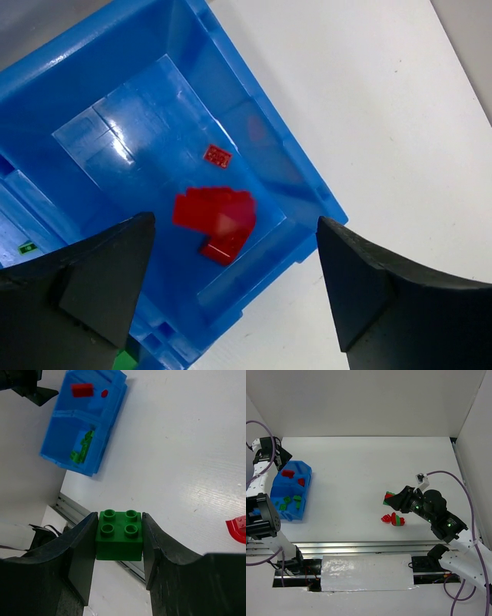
lateral correction for the blurred red brick seen at <215, 225>: Left.
